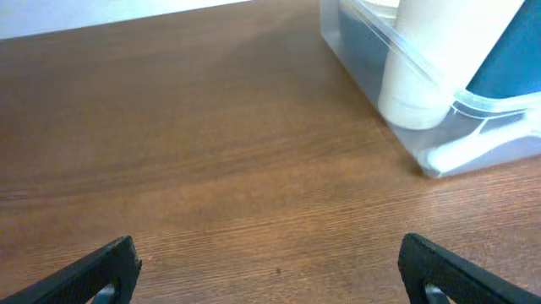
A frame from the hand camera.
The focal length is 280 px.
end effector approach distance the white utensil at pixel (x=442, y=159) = 14.1 centimeters.
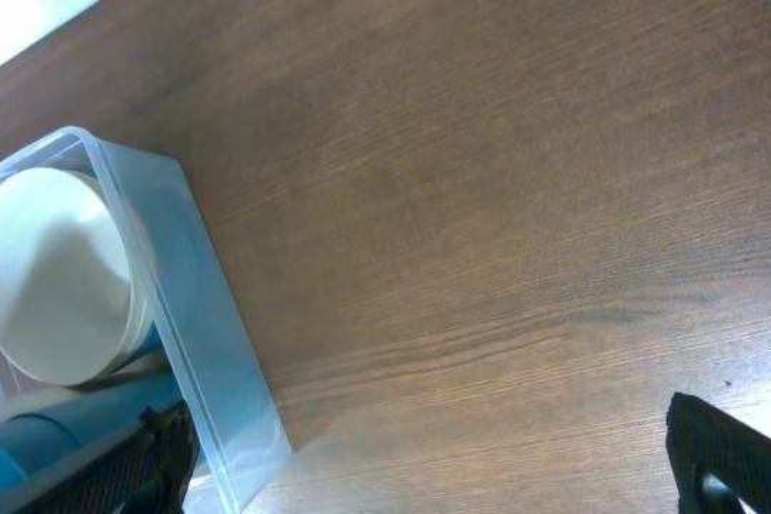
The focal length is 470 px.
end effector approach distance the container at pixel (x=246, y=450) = 18.8 centimeters.
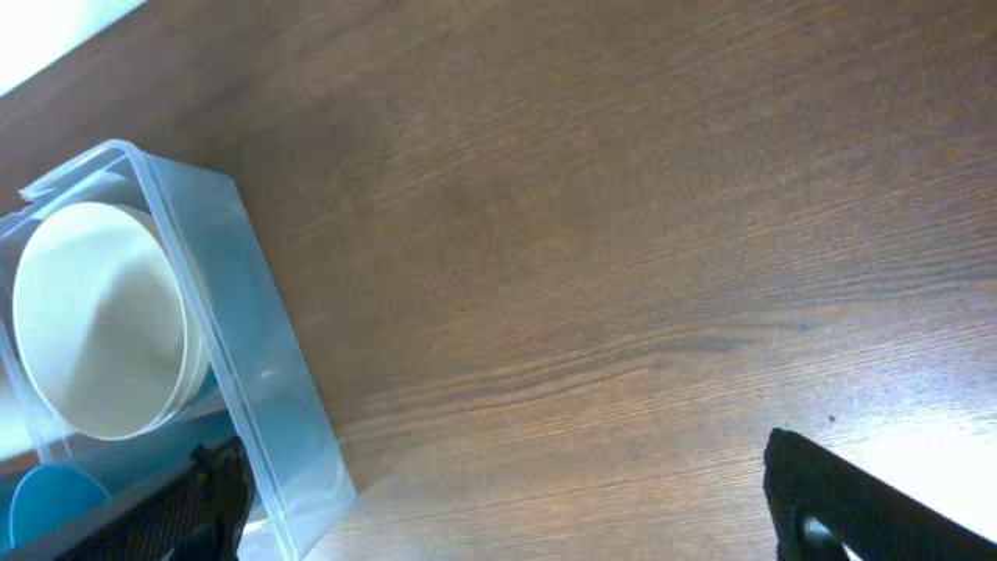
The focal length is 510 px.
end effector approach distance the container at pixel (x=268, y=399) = 21.2 centimeters.
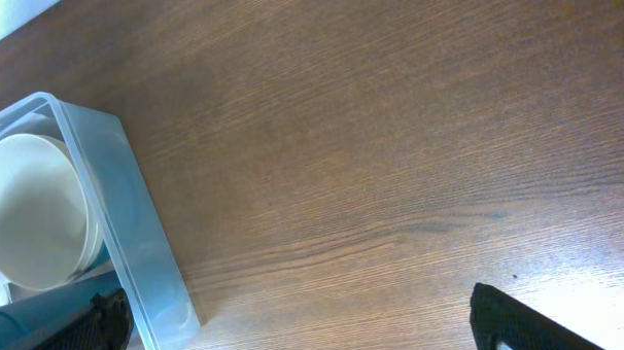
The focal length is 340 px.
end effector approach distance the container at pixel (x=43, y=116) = 27.1 centimeters.
